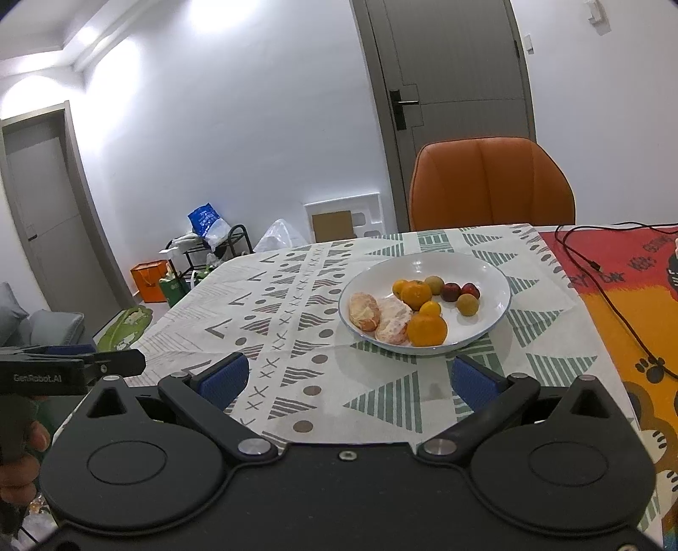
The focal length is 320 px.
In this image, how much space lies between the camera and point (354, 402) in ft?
0.945

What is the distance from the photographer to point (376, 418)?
0.266 metres

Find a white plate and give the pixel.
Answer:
[487,271]

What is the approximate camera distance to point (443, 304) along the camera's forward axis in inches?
15.34

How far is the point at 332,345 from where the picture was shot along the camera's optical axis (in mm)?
372

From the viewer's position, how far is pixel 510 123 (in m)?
1.437

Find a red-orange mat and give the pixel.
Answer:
[626, 296]

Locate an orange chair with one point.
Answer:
(491, 186)

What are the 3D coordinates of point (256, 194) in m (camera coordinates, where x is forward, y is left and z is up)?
(1.939, 0.591, 0.558)

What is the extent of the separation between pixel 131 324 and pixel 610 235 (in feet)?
9.447

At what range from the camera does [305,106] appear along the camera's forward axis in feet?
5.314

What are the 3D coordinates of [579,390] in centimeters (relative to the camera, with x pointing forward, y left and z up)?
(6.8, -6.6, -3.1)

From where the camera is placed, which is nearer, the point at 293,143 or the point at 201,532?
the point at 201,532

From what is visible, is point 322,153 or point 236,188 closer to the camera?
point 322,153

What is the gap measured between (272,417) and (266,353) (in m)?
0.108

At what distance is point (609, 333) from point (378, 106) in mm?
1646

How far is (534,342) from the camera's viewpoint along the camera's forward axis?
0.295 metres

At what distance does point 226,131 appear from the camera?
5.760ft

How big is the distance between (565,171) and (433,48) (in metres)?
0.945

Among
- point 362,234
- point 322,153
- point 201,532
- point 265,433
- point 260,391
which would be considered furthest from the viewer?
point 362,234
